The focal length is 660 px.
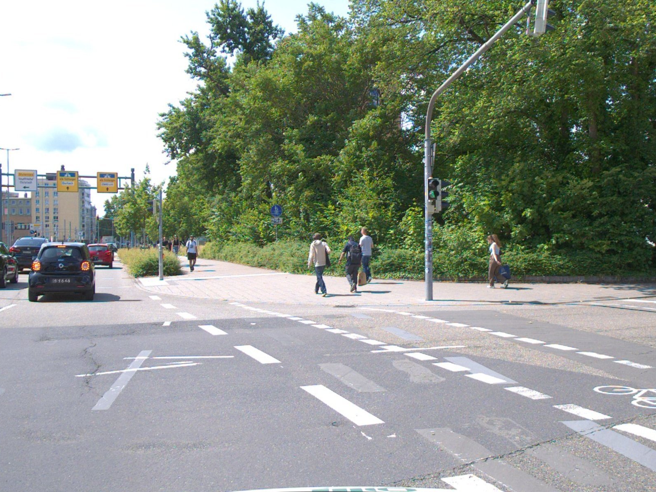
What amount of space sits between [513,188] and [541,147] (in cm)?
418

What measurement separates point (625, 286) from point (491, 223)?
197 inches

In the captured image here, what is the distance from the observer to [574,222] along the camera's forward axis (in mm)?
22692

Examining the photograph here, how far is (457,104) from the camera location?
26.0 meters

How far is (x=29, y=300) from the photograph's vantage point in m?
18.4

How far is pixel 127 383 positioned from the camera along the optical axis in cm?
710

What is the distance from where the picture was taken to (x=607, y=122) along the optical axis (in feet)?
77.0

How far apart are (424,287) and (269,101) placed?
16.0m

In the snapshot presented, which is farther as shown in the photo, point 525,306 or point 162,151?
point 162,151

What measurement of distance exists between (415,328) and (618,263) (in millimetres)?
14023

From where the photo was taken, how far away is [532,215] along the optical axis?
22746mm

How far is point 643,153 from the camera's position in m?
22.2

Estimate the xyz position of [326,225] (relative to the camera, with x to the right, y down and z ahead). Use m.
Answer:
(-0.09, -0.85, 29.17)

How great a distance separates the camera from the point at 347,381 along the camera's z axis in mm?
7090

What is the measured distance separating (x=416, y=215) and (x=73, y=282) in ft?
50.7

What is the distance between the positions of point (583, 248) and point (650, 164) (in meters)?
4.46

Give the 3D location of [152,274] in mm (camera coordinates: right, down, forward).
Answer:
(-7961, 1222, 30031)

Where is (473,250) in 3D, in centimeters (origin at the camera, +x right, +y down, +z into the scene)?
(507, 14, 2310)

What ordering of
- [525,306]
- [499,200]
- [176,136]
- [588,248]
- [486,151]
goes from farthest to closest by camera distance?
[176,136]
[486,151]
[499,200]
[588,248]
[525,306]

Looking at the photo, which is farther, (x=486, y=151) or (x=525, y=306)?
(x=486, y=151)

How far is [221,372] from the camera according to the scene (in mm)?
7555

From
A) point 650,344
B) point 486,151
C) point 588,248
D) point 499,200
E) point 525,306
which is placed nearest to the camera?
point 650,344

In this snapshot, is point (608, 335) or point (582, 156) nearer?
point (608, 335)
